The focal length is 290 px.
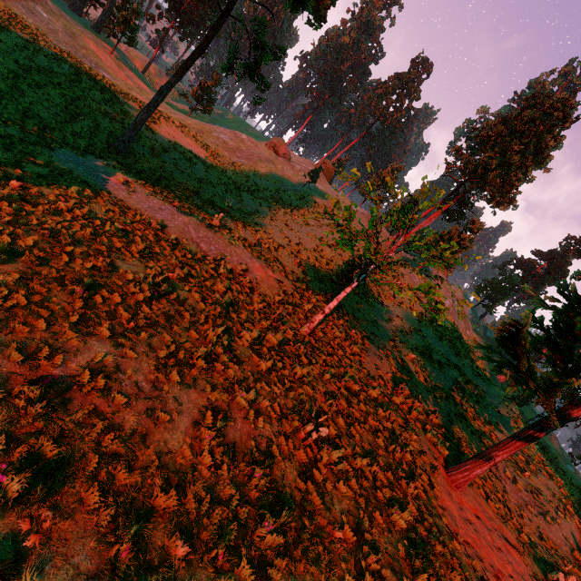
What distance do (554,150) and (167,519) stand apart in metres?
46.5

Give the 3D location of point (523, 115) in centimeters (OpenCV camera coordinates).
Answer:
(2568, -1927, 3203)

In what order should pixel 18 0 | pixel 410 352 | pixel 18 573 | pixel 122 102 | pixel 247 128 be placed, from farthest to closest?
pixel 247 128
pixel 18 0
pixel 122 102
pixel 410 352
pixel 18 573

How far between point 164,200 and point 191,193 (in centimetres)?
605

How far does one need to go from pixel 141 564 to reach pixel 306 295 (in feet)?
40.6

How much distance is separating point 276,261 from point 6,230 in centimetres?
1183

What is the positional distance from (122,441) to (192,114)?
6823 cm

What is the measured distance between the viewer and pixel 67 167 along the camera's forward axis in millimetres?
14008

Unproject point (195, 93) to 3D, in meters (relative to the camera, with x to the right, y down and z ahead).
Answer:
(-14.33, -29.68, 43.88)

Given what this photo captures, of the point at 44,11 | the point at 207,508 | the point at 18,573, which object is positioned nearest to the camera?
the point at 18,573

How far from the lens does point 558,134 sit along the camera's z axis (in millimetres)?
31328

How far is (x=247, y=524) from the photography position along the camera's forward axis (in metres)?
4.86

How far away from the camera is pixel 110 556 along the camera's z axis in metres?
3.68

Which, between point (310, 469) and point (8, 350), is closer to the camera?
point (8, 350)

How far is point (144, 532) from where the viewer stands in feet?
13.3

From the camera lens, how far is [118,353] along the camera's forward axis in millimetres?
5859

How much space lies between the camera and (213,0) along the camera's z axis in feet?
207

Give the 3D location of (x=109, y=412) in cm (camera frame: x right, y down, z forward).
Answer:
(-318, 215, 511)

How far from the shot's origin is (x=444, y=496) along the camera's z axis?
8.69 meters

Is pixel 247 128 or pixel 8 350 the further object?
pixel 247 128

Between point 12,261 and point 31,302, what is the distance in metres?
1.59

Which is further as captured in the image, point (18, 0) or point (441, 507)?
point (18, 0)

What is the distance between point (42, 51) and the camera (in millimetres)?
19578
